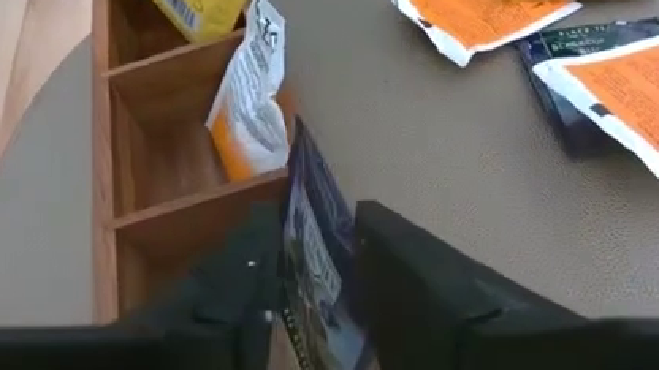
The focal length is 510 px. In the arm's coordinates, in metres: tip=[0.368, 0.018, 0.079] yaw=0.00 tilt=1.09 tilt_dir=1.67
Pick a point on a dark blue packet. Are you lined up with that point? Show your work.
Dark blue packet: pixel (319, 261)
Spot straight below the gripper: (326, 245)
Error right in the image: about -0.002 m
Error up in the image: about -0.001 m
Image right, in the arm's axes = (cos(yaw), sin(yaw)) = (cos(0.00), sin(0.00)) = (1.000, 0.000)
Image up, in the arm's axes = (-sin(yaw), cos(yaw)) = (0.000, 1.000)
Move = error right * image right + error up * image up = -0.002 * (1.000, 0.000) + (-0.001) * (0.000, 1.000) = (-0.002, -0.001) m
New position = tip + move = (0.368, 0.018) + (-0.002, -0.001) = (0.366, 0.017) m
Length of the move = sqrt((-0.002)^2 + (-0.001)^2) = 0.002 m
Lined up (within 0.02 m)? 0.002 < 0.02, so yes
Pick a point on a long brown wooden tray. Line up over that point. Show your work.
Long brown wooden tray: pixel (125, 84)
Spot straight below the gripper: (326, 245)
Error right in the image: about -0.083 m
Error up in the image: about 0.104 m
Image right, in the arm's axes = (cos(yaw), sin(yaw)) = (cos(0.00), sin(0.00)) = (1.000, 0.000)
Image up, in the arm's axes = (-sin(yaw), cos(yaw)) = (0.000, 1.000)
Move = error right * image right + error up * image up = -0.083 * (1.000, 0.000) + 0.104 * (0.000, 1.000) = (-0.083, 0.104) m
New position = tip + move = (0.368, 0.018) + (-0.083, 0.104) = (0.285, 0.122) m
Length of the move = sqrt((-0.083)^2 + 0.104^2) = 0.133 m
Already lined up (within 0.02 m)? 0.133 >= 0.02, so no
